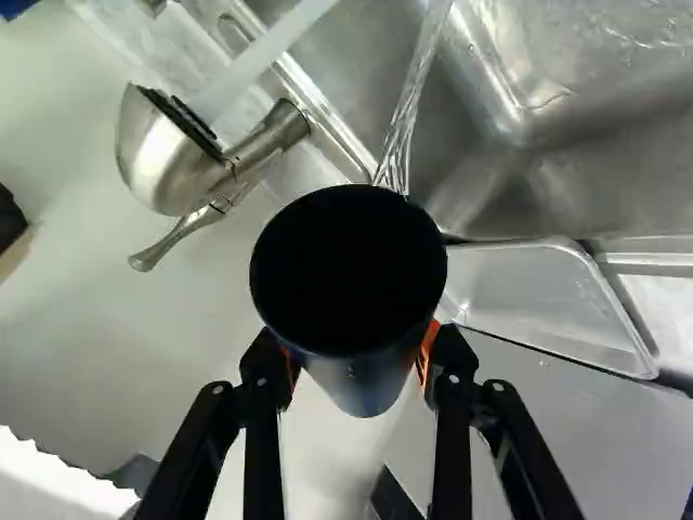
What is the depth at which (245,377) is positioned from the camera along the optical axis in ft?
0.391

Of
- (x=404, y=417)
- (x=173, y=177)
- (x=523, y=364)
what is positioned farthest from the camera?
(x=404, y=417)

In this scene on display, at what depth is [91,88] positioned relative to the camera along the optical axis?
33.2cm

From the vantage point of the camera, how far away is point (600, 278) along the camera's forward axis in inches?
8.85

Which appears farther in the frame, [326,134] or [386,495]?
[386,495]

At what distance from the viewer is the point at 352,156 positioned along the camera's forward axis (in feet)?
1.130

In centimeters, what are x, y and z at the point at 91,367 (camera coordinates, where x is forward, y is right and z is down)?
(35.0, -37.1, 13.8)

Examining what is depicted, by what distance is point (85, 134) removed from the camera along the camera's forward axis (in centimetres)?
33.3

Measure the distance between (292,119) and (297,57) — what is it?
0.201 feet

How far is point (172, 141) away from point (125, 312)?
37.6 centimetres

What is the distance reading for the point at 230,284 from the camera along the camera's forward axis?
1.370ft

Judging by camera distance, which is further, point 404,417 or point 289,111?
point 404,417

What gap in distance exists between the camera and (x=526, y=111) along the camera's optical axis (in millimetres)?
334

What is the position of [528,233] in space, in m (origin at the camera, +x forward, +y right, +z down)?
(0.256, 0.172, -0.036)

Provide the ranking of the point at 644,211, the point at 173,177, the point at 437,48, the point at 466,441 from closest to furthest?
1. the point at 466,441
2. the point at 173,177
3. the point at 644,211
4. the point at 437,48

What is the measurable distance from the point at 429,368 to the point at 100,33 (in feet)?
1.840

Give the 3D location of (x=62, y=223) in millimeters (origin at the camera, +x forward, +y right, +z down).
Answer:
(329, -390, -60)

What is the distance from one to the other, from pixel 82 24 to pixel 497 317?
2.456 feet

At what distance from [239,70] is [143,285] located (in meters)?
0.374

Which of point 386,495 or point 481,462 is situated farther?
point 386,495

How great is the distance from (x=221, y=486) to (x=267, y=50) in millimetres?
593

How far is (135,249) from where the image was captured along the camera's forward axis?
36.6cm

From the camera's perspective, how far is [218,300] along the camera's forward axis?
0.412 m
